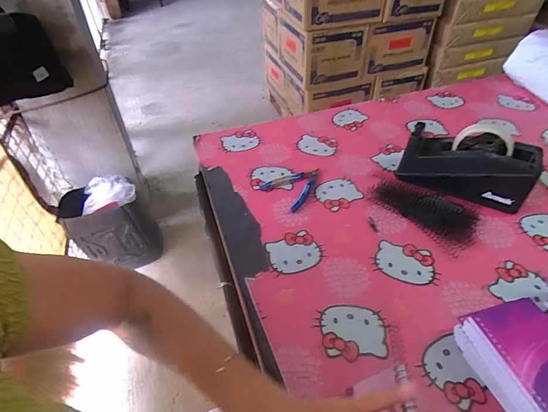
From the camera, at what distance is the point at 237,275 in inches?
19.46

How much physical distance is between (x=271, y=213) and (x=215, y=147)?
24.2cm

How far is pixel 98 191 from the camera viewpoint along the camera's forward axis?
146.5cm

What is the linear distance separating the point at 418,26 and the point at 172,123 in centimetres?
172.2

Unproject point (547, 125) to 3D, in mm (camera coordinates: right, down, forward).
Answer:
(624, -184, 799)

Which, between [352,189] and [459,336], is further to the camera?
[352,189]

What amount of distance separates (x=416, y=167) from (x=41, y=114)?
131.7cm

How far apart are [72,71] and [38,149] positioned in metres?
0.366

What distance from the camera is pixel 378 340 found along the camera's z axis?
432 mm

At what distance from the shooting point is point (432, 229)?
0.563m

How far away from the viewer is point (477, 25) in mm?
2178

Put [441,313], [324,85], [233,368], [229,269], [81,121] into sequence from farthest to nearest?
[324,85] → [81,121] → [229,269] → [441,313] → [233,368]

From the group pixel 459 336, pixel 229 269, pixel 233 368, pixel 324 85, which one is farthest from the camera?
pixel 324 85

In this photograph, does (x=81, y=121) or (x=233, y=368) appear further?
(x=81, y=121)

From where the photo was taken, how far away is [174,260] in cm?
154.0

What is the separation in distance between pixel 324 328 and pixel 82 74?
4.146 feet

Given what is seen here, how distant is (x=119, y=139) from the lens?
1493 millimetres

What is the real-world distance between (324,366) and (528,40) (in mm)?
943

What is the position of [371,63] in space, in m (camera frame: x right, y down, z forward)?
(0.585, -0.851, 2.116)

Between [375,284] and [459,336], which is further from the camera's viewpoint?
[375,284]

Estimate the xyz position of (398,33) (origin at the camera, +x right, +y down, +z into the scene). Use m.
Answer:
(0.722, -1.005, 2.052)

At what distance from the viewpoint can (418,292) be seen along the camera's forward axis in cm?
48.5

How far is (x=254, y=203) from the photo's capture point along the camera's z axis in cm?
61.5
